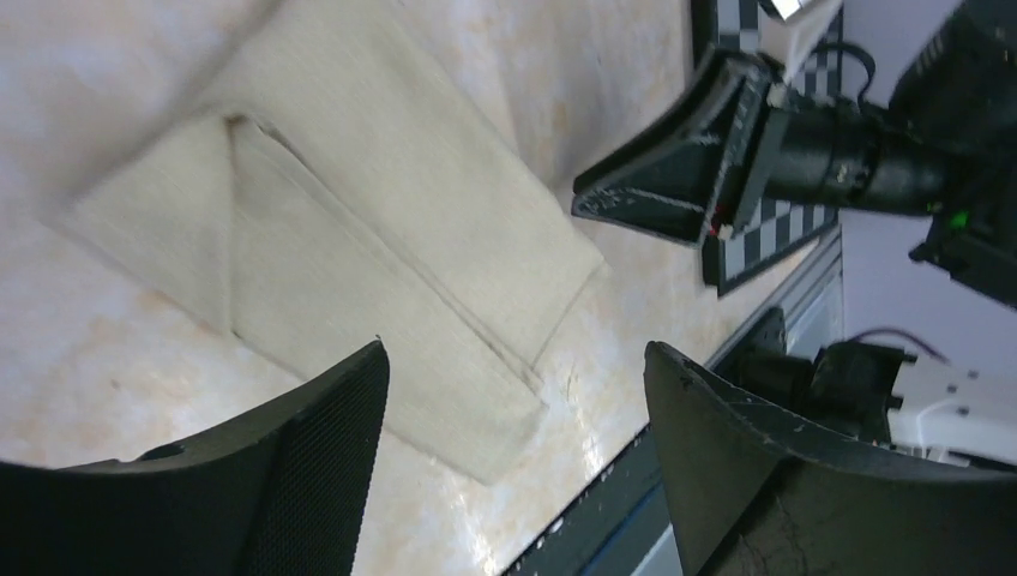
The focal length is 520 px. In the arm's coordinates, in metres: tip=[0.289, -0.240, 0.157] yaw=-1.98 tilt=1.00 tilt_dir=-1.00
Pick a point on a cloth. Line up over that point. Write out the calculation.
Cloth: at (383, 228)
Spot straight below the gripper: (328, 304)
Error right in the picture: about 0.029 m
Error up in the picture: about 0.038 m
Picture right, in the arm's axes = (cos(yaw), sin(yaw)) = (cos(-1.98), sin(-1.98)) = (-0.398, -0.917)
Picture up, in the arm's axes = (-sin(yaw), cos(yaw)) = (0.917, -0.398)
Move = error right * picture right + error up * picture up = 0.029 * (-0.398, -0.917) + 0.038 * (0.917, -0.398) = (0.023, -0.042) m
New position = tip + move = (0.289, -0.240) + (0.023, -0.042) = (0.312, -0.282) m
Length of the move = sqrt(0.023^2 + (-0.042)^2) = 0.048 m
Lined up to begin with (within 0.02 m)? 0.048 >= 0.02, so no
